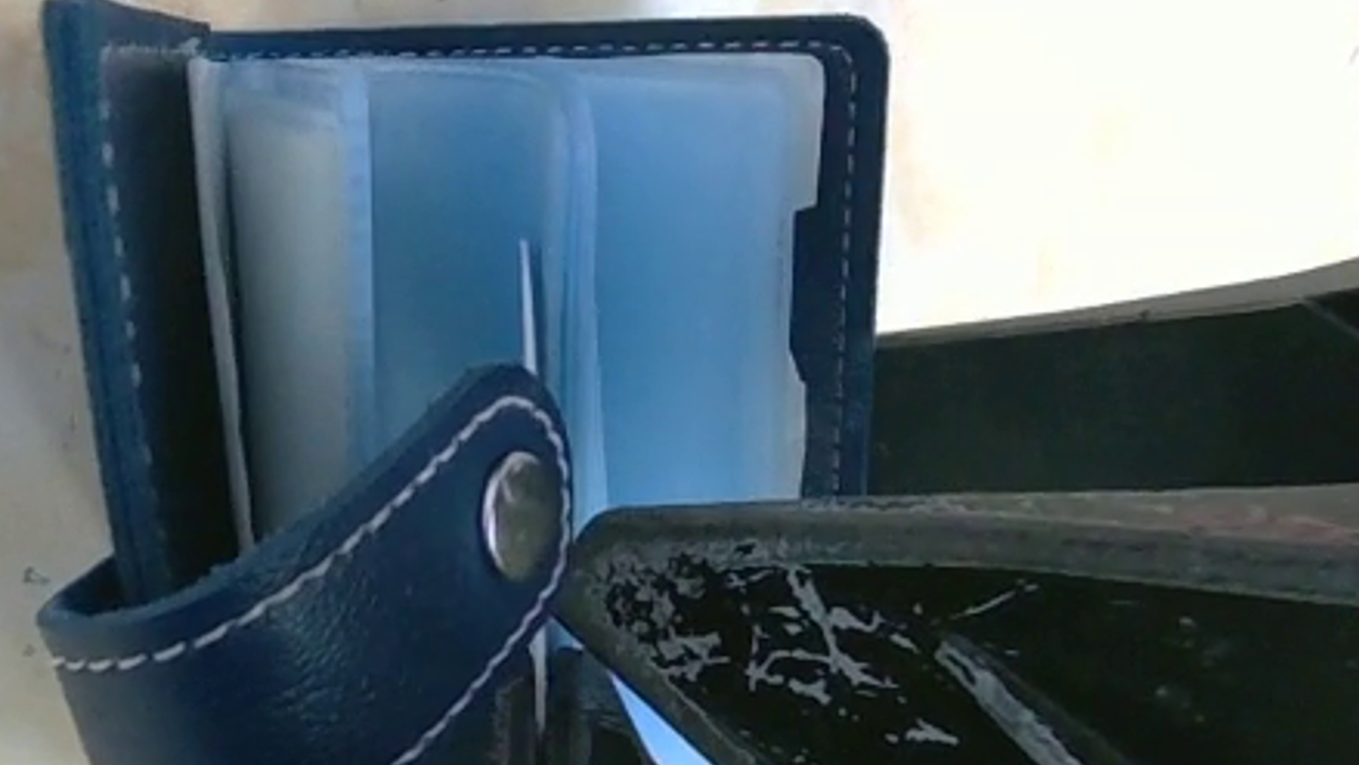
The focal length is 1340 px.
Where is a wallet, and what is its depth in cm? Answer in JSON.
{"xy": [472, 258], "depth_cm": 13.7}
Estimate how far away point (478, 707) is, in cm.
11.6
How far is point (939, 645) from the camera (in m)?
0.108
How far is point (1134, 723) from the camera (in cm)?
10.3
